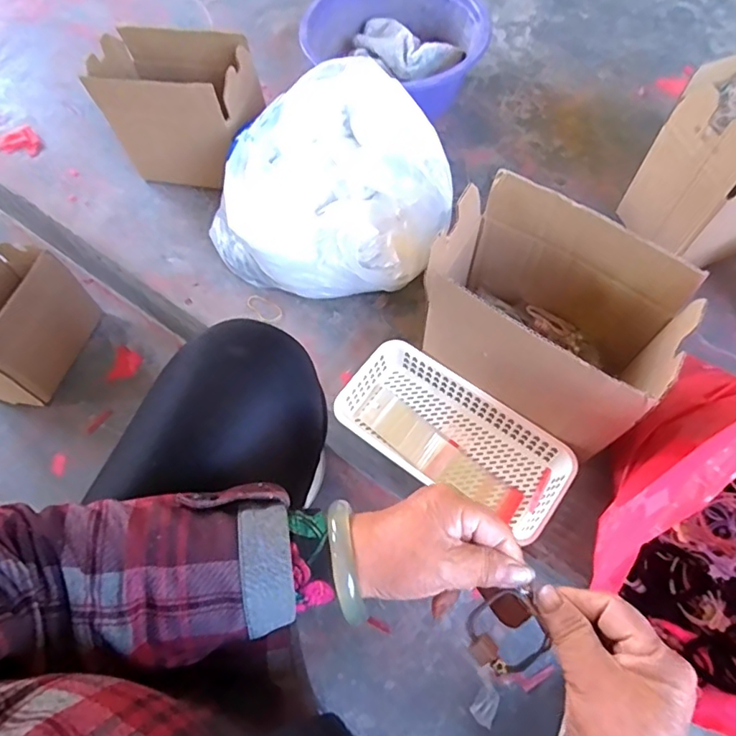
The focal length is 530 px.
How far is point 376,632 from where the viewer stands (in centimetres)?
73.6

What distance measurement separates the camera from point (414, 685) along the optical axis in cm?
70.1

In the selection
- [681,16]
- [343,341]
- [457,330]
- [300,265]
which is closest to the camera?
[457,330]

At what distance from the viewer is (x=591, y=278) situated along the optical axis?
579 millimetres

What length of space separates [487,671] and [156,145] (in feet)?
2.844

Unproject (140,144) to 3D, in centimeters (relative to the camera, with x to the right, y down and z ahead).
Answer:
(-33.4, -32.8, 78.2)

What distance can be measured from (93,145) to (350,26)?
477mm

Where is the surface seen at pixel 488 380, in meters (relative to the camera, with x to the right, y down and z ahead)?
(0.131, 0.014, 0.581)

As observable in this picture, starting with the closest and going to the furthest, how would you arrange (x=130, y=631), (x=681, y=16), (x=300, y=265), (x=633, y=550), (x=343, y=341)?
(x=130, y=631), (x=633, y=550), (x=300, y=265), (x=343, y=341), (x=681, y=16)

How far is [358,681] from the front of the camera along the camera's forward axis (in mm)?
713

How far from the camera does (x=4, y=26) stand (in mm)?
1039

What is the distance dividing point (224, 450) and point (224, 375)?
0.056 meters

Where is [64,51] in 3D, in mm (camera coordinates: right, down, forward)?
(-587, -614, 1032)

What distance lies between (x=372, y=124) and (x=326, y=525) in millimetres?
558

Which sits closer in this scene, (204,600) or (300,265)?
(204,600)

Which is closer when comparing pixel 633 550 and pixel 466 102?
pixel 633 550

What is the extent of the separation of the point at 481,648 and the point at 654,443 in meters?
0.345

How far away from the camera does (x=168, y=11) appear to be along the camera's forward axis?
104.6 cm

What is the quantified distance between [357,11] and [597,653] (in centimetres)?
97.1

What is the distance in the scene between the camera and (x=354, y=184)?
0.695 m

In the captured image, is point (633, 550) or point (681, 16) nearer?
point (633, 550)

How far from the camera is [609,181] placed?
0.829 meters

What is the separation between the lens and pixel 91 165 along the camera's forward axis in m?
0.880
